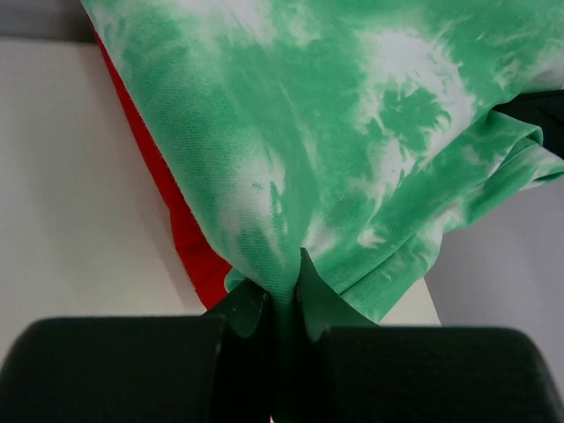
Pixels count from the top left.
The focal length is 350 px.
how far away is point (518, 48) from the camera in this shot
approximately 247 mm
Roughly how far is point (126, 170) from point (441, 309) in the actual scene?
approximately 487 mm
Give the depth of point (126, 170) relative to the camera.
approximately 248 mm
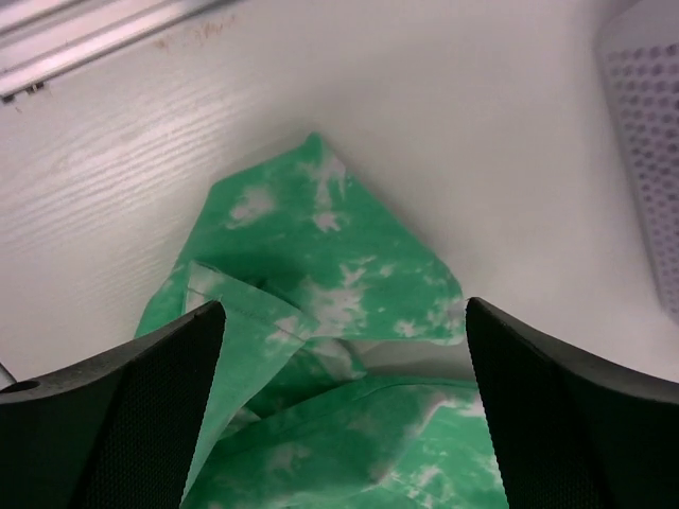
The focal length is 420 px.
how far away is point (246, 276) from the camera in this shot
approximately 265 mm
Roughly how far is point (549, 205) from point (246, 276) in the actual scene?
approximately 248 mm
Give the depth of point (110, 454) relative to the camera.
approximately 79 mm
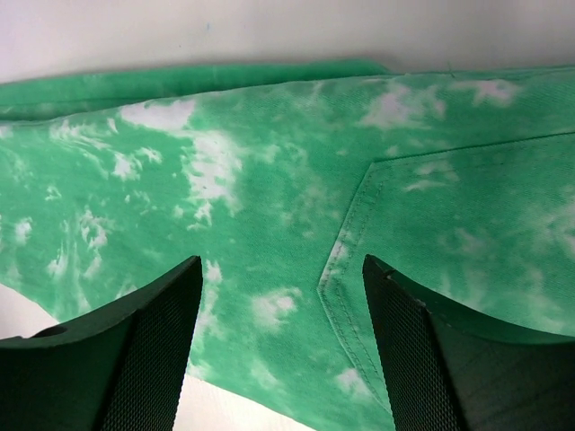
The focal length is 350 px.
how far away is point (414, 303) from the camera in this shot
approximately 93 mm
Roughly how far is point (495, 22) from point (103, 360) in the actual scene?
approximately 187 mm
Give the depth of point (119, 30) relative to the camera.
approximately 231 mm
